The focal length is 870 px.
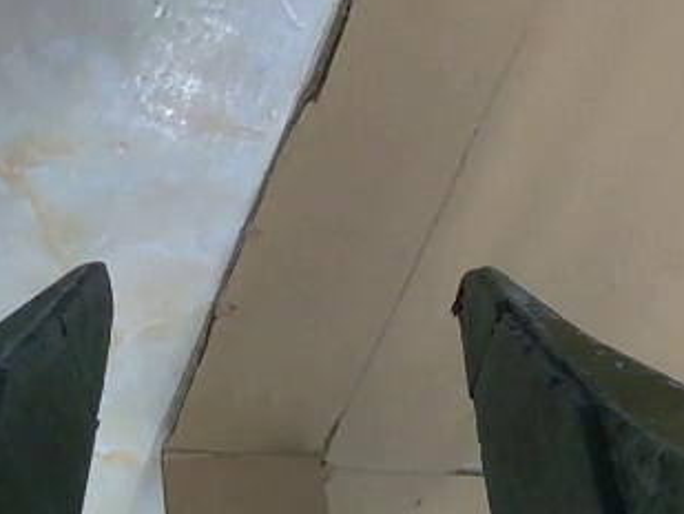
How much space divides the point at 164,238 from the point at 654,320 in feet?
0.673

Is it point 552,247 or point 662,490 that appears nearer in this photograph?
point 662,490

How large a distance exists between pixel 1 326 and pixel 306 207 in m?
0.123

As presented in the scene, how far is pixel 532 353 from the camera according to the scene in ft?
0.366

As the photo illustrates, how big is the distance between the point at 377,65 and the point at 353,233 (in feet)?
0.158

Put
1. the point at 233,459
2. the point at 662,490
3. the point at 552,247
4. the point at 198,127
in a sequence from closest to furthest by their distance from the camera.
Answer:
1. the point at 662,490
2. the point at 198,127
3. the point at 233,459
4. the point at 552,247

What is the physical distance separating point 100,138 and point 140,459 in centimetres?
9.5

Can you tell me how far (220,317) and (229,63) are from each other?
7.0cm

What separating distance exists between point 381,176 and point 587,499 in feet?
0.504

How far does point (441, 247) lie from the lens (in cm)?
26.2

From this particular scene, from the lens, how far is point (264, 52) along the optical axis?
0.665 feet

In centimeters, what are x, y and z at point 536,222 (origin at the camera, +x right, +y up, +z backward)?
(6.1, 1.1, -27.8)

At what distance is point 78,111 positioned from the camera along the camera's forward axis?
0.610 feet

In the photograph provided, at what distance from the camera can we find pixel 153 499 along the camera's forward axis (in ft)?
0.816

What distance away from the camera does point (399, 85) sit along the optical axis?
8.94 inches

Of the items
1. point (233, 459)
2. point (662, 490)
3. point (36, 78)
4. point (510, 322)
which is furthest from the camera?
point (233, 459)

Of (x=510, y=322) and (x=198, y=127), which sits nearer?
(x=510, y=322)

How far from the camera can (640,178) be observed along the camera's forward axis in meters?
0.295

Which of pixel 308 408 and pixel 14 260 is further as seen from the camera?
pixel 308 408

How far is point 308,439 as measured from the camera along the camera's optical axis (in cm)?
27.0

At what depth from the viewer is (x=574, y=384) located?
3.85 inches

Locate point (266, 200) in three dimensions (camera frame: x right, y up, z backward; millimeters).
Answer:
(-20, 15, -222)

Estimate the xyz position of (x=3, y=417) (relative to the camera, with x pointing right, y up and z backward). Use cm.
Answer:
(-3.7, -1.8, -9.5)
